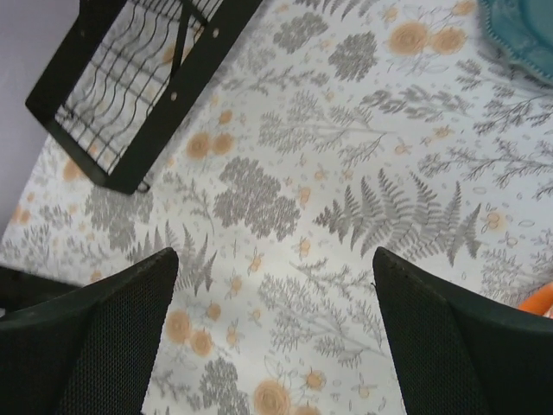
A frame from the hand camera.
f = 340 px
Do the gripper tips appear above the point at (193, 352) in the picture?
Yes.
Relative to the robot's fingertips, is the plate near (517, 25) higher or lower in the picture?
Higher.
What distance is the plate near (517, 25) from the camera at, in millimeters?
306 mm.
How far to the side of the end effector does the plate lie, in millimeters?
Right by 219 mm.
